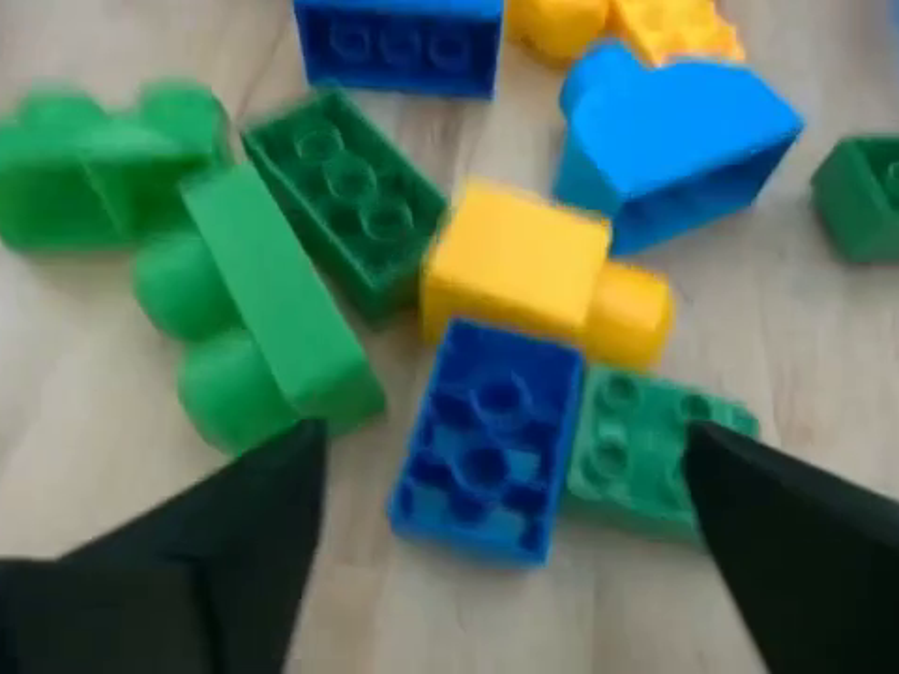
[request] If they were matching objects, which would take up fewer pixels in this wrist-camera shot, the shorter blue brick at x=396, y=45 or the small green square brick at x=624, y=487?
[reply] the shorter blue brick
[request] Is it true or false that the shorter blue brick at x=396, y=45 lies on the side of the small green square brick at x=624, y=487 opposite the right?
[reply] true
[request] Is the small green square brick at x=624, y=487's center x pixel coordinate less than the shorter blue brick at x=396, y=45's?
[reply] no
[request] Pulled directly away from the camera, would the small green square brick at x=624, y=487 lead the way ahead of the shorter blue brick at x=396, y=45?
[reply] no
